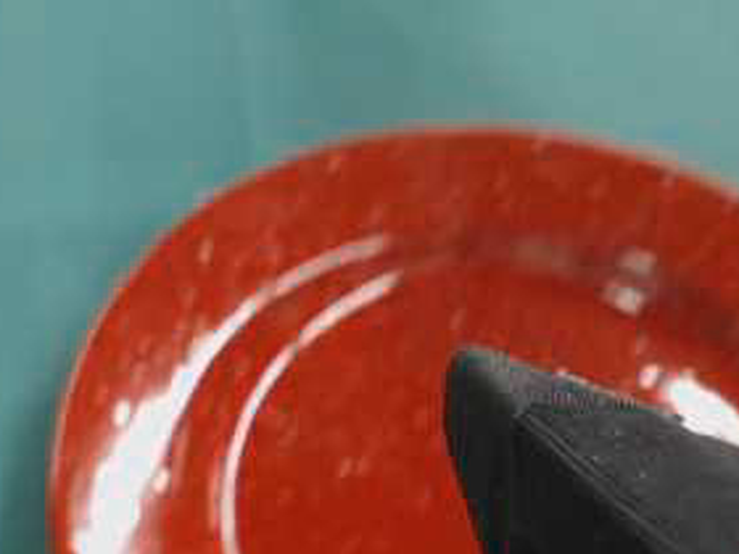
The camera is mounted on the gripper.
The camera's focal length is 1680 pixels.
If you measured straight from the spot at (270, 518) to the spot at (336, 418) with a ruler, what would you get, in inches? 1.5
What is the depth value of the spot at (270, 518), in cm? 44.6
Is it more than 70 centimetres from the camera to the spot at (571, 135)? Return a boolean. false
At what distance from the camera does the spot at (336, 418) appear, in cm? 46.9
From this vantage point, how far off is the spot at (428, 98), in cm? 55.3
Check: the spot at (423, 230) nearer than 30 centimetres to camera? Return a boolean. false
